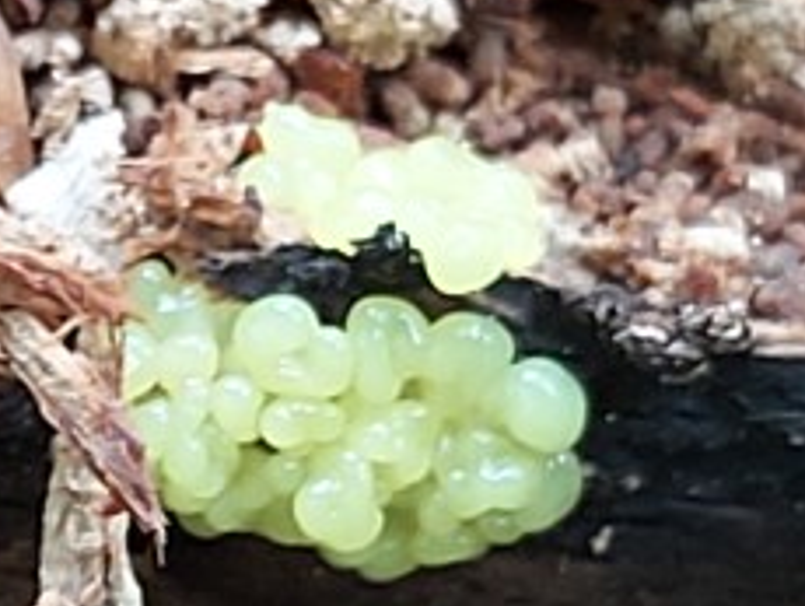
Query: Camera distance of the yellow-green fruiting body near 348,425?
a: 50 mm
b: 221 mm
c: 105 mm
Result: c
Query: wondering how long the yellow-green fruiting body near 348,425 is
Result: 13 mm
